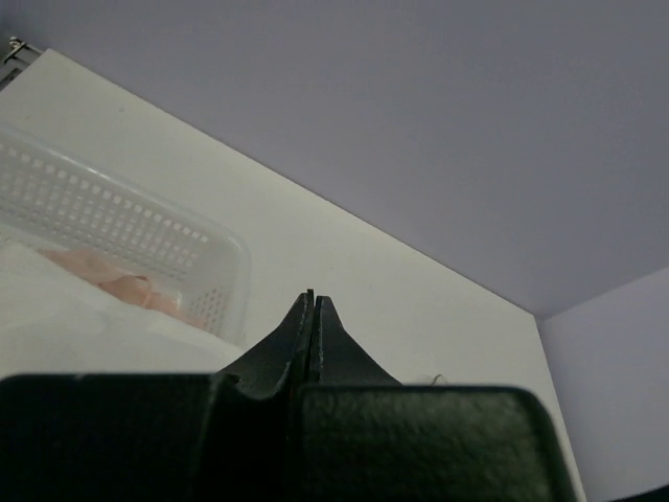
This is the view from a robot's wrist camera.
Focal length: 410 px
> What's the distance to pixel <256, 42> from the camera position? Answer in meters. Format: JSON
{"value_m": 0.540}
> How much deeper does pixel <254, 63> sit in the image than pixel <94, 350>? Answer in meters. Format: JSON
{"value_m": 0.200}
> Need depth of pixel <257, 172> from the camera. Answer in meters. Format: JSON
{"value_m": 0.682}
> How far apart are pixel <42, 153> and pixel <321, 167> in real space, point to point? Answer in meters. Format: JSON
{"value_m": 0.412}
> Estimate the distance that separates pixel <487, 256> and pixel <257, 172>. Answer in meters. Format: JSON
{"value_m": 0.503}
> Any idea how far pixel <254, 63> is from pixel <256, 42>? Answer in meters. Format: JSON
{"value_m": 0.030}
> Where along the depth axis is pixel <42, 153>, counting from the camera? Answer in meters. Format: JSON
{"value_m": 0.374}
